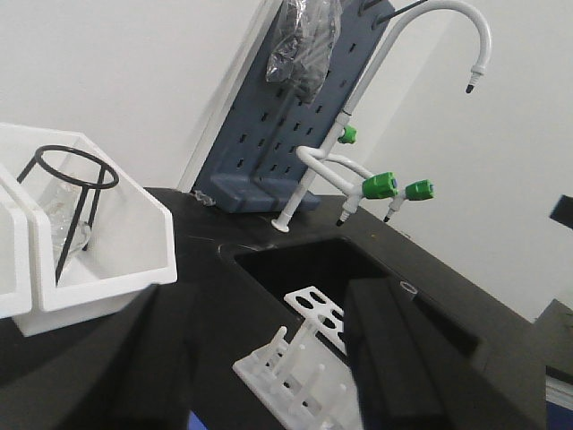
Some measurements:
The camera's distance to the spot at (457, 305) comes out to 1.13 metres.
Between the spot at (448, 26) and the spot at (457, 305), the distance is 0.87 metres.
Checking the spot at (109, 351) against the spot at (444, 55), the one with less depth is the spot at (109, 351).
